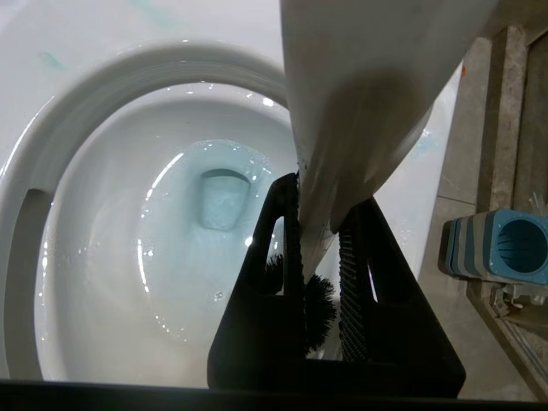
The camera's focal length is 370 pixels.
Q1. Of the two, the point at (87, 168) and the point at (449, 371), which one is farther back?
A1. The more distant is the point at (87, 168).

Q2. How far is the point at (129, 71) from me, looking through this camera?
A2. 12.3 inches, roughly.

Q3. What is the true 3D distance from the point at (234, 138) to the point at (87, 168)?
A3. About 6.1 inches apart.

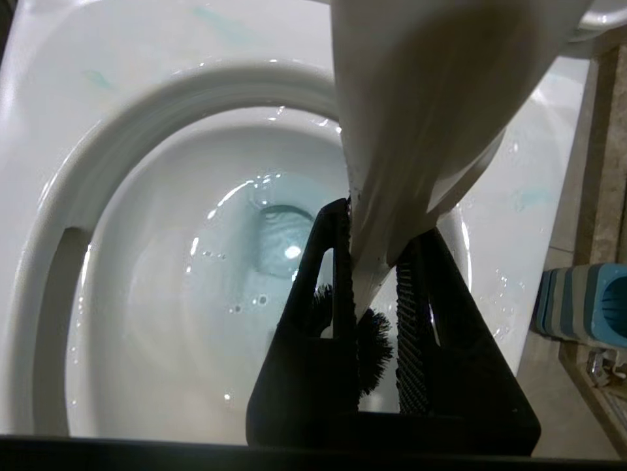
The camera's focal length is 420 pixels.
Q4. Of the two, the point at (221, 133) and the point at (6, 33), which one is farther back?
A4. The more distant is the point at (6, 33).

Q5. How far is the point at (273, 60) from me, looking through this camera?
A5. 11.5 inches, roughly.

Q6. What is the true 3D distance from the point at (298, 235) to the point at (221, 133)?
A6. About 6.0 inches apart.

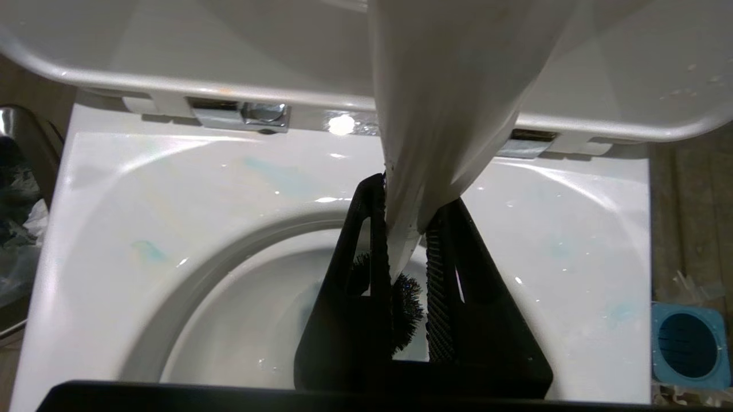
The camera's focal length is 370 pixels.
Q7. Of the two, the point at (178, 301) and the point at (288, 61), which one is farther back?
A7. The more distant is the point at (178, 301).

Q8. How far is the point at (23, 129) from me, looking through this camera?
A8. 14.4 inches, roughly.

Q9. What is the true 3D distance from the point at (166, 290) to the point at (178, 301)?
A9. About 0.7 inches apart.

